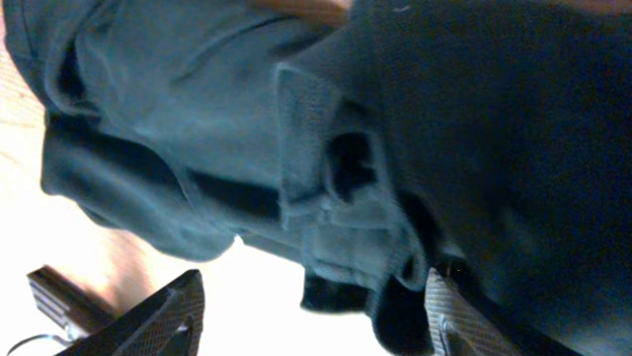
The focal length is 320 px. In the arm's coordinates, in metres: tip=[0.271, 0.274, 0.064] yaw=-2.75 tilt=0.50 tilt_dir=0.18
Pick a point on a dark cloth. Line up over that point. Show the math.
Dark cloth: pixel (402, 141)
Going straight down, the gripper lands at: (367, 227)
Offset right in the image ≈ 0.013 m
Offset up in the image ≈ 0.040 m
Image right, in the arm's axes = (cos(yaw), sin(yaw)) = (cos(-2.75), sin(-2.75)) = (-0.924, -0.382)
Image up, in the arm's axes = (-sin(yaw), cos(yaw)) = (0.382, -0.924)
Move = offset right × image right + offset up × image up = 0.013 × (-0.924, -0.382) + 0.040 × (0.382, -0.924) = (0.003, -0.042) m
Target = tip + move = (0.271, 0.274) + (0.003, -0.042) = (0.274, 0.232) m
Distance to move = √(0.003² + (-0.042)²) = 0.042 m
Lined up already (within 0.02 m)? 0.042 ≥ 0.02, so no
